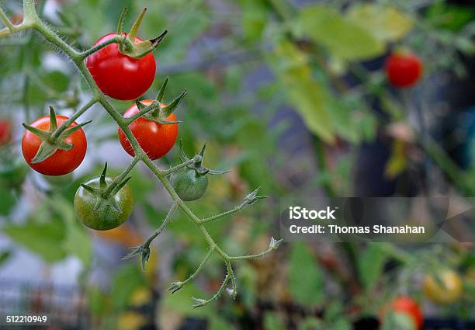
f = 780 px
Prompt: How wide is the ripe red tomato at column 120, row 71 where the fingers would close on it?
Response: Something like 2.4 cm.

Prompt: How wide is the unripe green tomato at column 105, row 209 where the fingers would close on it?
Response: Something like 2.1 cm.

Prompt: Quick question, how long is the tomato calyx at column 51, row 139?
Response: Probably 2.5 cm.

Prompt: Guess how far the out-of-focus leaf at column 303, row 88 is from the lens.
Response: Depth: 53.2 cm.

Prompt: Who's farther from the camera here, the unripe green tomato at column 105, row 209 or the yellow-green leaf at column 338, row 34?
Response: I'd go with the yellow-green leaf.

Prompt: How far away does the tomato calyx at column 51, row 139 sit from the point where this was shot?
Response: Close to 27.6 cm.

